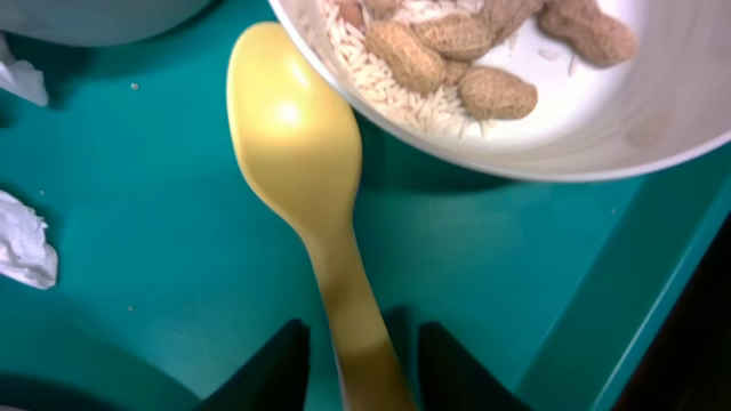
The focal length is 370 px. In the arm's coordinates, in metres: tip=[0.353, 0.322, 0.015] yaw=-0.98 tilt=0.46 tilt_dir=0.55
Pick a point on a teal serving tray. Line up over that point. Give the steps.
Teal serving tray: at (546, 267)
Going straight down, the gripper lands at: (361, 336)
Error right in the picture ≈ 0.058 m
Error up in the picture ≈ 0.016 m
Picture right, in the arm's axes = (cos(yaw), sin(yaw)) = (cos(-0.98), sin(-0.98)) = (0.557, -0.830)
Picture up, in the arm's axes = (-sin(yaw), cos(yaw)) = (0.830, 0.557)
Move = error right · picture right + error up · picture up = 0.058 · (0.557, -0.830) + 0.016 · (0.830, 0.557) = (0.046, -0.039) m
Target = tip + move = (0.353, 0.322) + (0.046, -0.039) = (0.399, 0.283) m
Length of the move = √(0.046² + (-0.039)²) = 0.060 m
Already lined up (within 0.02 m)? 0.060 ≥ 0.02, so no
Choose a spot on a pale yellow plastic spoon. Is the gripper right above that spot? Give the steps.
Pale yellow plastic spoon: at (295, 136)
Going straight down, the gripper lands at: (361, 336)
Error right in the picture ≈ -0.018 m
Error up in the picture ≈ 0.053 m
Picture right, in the arm's axes = (cos(yaw), sin(yaw)) = (cos(-0.98), sin(-0.98)) = (0.557, -0.830)
Picture up, in the arm's axes = (-sin(yaw), cos(yaw)) = (0.830, 0.557)
Move = error right · picture right + error up · picture up = -0.018 · (0.557, -0.830) + 0.053 · (0.830, 0.557) = (0.034, 0.044) m
Target = tip + move = (0.353, 0.322) + (0.034, 0.044) = (0.387, 0.366) m
Length of the move = √(0.034² + 0.044²) = 0.056 m
Lined up (within 0.02 m)? 0.056 ≥ 0.02, so no
